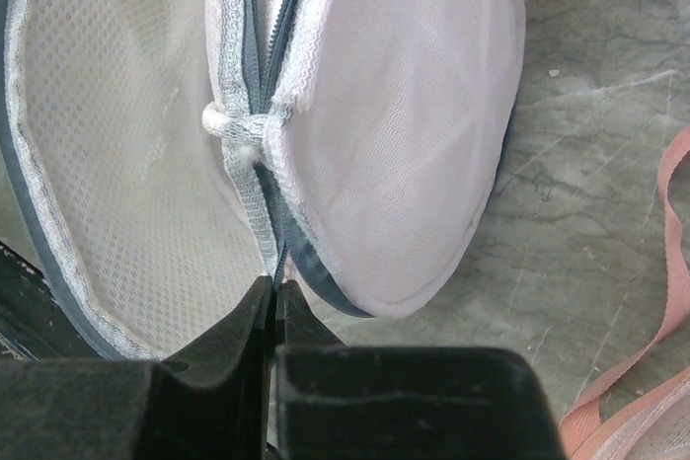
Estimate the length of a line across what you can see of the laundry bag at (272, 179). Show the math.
Physical size ≈ 21.4 cm
Edge pixels: (10, 179), (494, 179)
Size in the image = 494 - 10 = 484 px
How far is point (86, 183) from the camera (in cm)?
18.2
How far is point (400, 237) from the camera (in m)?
0.161
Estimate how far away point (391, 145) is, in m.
0.146
